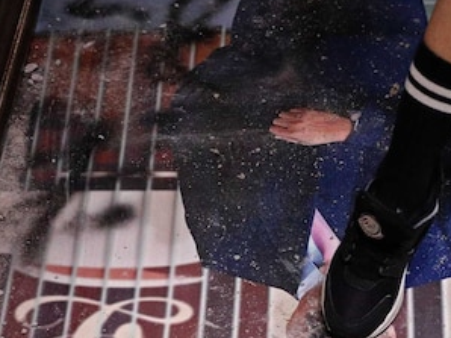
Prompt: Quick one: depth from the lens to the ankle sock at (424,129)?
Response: The z-distance from the camera to the ankle sock at (424,129) is 131.8 cm.

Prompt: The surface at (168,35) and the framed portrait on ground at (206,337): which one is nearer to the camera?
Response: Of the surface at (168,35) and the framed portrait on ground at (206,337), the shallower in depth is the framed portrait on ground at (206,337).

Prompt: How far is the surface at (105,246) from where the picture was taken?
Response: The surface at (105,246) appears at a camera distance of 155.8 cm.

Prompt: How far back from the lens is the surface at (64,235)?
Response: The distance from the camera to the surface at (64,235) is 156.8 cm.

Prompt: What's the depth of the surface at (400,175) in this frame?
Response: From where the picture was taken, the surface at (400,175) is about 136.6 cm away.

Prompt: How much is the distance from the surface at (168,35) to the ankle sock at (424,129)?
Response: The direct distance between the surface at (168,35) and the ankle sock at (424,129) works out to 54.9 cm.

